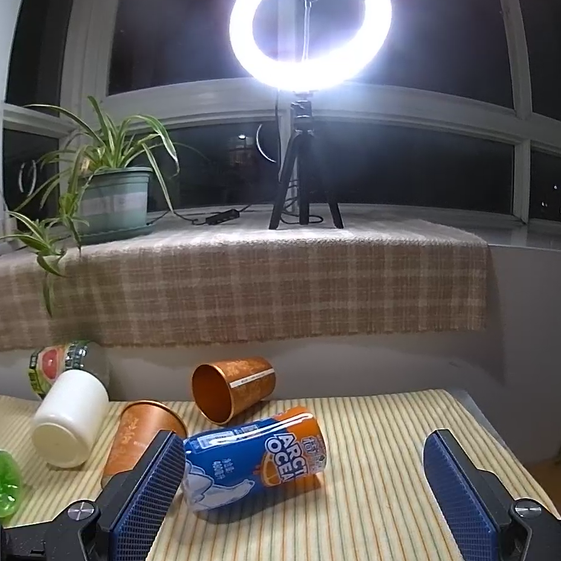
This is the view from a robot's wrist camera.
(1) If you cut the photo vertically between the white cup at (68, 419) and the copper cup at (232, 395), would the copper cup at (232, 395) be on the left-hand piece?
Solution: no
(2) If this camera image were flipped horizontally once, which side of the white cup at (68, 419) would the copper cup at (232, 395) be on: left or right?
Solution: left
